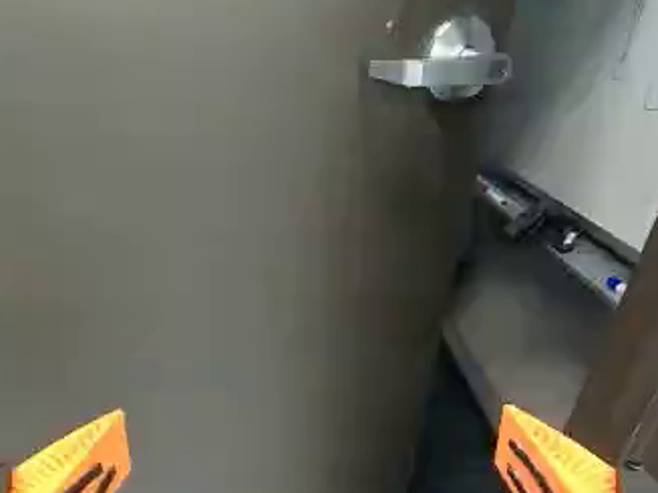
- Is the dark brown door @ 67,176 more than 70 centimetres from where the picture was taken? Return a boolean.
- false
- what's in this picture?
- a dark door with a silver lever handle stands partly open, with a whiteboard and its tray visible past the edge and two orange gripper fingers at the bottom.
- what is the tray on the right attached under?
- it's under the whiteboard on the wall.
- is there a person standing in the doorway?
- no, there's nobody in view.
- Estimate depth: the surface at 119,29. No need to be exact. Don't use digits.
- forty-one centimetres
